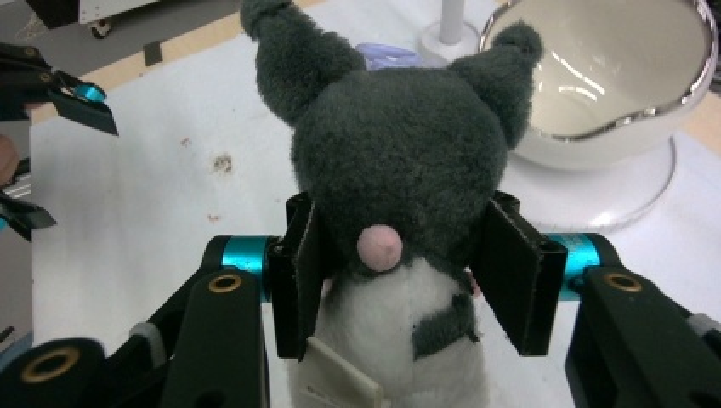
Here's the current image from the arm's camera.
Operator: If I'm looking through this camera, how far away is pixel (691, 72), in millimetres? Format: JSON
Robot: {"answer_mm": 210}
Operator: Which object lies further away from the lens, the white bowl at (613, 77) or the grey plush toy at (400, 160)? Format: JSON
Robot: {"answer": "white bowl"}
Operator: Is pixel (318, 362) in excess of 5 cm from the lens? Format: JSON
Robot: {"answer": true}
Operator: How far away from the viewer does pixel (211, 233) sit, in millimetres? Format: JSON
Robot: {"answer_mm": 290}
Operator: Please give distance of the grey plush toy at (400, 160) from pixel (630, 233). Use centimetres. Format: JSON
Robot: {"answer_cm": 26}
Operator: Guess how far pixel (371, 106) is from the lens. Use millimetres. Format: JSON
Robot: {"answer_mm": 74}
